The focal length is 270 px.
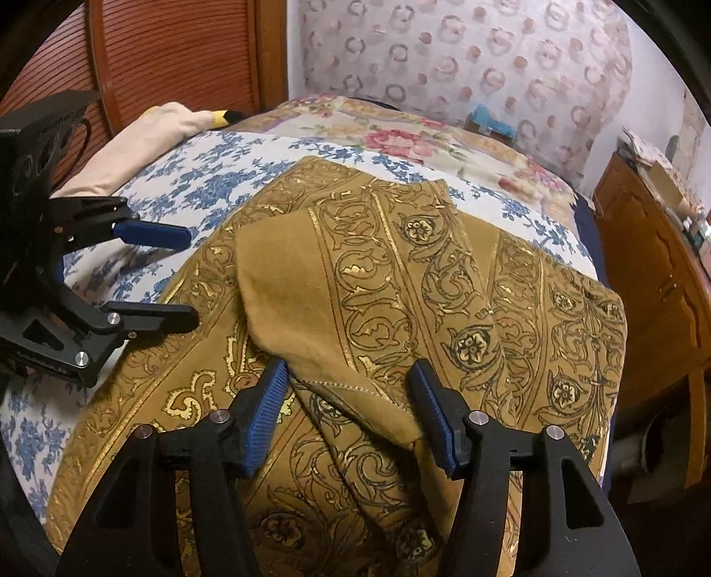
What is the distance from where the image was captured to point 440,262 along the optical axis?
136 millimetres

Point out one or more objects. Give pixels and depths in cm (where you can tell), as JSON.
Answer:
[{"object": "cream pillow", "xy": [147, 142], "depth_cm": 24.4}, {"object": "slatted wooden door", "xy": [156, 53]}]

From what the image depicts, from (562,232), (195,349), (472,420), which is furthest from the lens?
(562,232)

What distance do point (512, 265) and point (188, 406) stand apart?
0.659 ft

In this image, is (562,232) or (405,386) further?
(562,232)

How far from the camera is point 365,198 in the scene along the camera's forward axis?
6.05 inches

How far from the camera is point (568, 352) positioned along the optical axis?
11.4 cm

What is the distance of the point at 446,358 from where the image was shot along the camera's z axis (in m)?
0.116

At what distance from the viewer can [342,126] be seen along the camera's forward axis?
937mm

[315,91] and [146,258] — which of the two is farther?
[315,91]

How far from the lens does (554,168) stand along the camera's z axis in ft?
4.338

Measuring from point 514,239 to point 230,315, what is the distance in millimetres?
199

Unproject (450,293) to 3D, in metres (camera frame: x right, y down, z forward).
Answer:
(0.050, 0.000, 0.129)

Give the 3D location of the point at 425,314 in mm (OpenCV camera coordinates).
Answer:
(36, 10, 125)

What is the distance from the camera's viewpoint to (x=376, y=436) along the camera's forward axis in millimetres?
97

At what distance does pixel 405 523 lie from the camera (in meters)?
0.075

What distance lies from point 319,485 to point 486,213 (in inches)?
9.19

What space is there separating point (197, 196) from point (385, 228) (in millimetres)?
181
